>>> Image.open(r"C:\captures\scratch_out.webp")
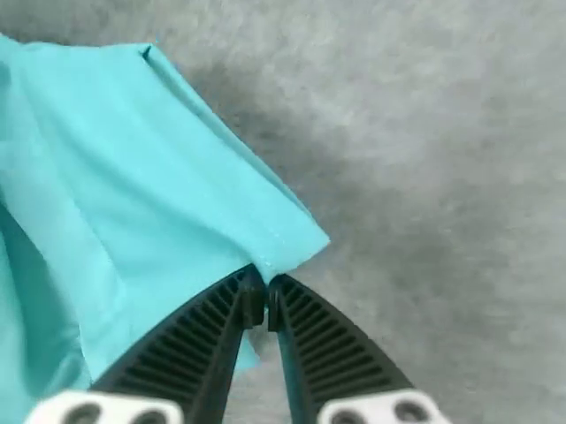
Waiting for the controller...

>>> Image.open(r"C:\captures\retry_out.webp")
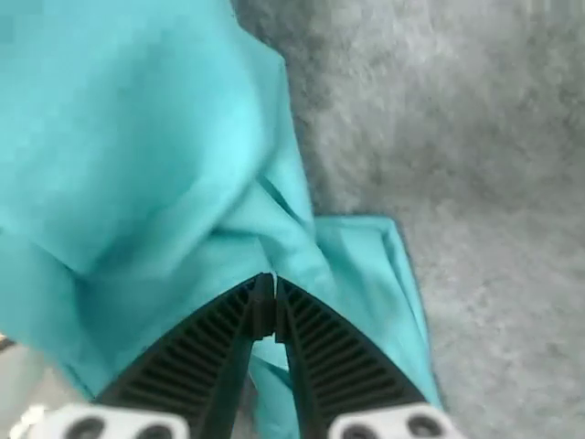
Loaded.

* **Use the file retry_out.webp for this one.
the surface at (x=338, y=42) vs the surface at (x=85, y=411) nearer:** surface at (x=85, y=411)
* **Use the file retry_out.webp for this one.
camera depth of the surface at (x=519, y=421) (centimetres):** 20.2
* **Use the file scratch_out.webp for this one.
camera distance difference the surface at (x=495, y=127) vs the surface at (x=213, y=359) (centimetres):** 13.8
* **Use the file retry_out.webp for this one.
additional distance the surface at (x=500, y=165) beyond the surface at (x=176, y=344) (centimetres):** 6.0
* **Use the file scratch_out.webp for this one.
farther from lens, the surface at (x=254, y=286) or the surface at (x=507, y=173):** surface at (x=507, y=173)
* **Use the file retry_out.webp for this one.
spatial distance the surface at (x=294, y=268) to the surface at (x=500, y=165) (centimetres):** 8.7
